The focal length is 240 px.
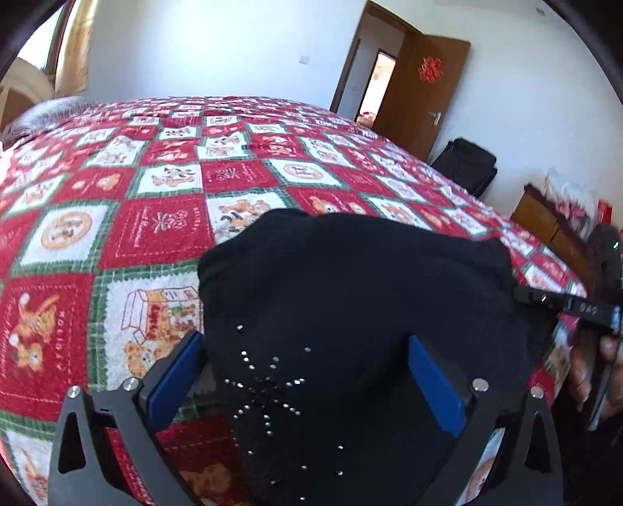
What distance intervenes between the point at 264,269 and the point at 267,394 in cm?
5.8

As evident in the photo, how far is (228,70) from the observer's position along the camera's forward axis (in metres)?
1.505

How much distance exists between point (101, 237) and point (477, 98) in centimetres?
277.5

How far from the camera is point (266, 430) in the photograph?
0.075m

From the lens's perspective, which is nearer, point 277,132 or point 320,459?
point 320,459

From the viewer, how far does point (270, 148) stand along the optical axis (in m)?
0.361

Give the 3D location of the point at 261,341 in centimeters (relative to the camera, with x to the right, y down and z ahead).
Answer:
(-1.8, 3.3, 9.8)

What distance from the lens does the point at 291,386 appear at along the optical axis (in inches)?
3.45

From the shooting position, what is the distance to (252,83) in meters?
1.692

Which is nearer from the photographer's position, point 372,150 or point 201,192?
point 201,192

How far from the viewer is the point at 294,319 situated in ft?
0.340

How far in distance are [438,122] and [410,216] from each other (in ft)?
7.966

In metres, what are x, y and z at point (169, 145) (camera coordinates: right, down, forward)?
(-0.218, -0.195, 0.307)

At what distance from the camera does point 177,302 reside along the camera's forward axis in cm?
11.9

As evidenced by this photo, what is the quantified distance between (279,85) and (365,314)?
2.435m

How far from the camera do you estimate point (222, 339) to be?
0.097m

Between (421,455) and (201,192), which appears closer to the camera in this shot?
(421,455)
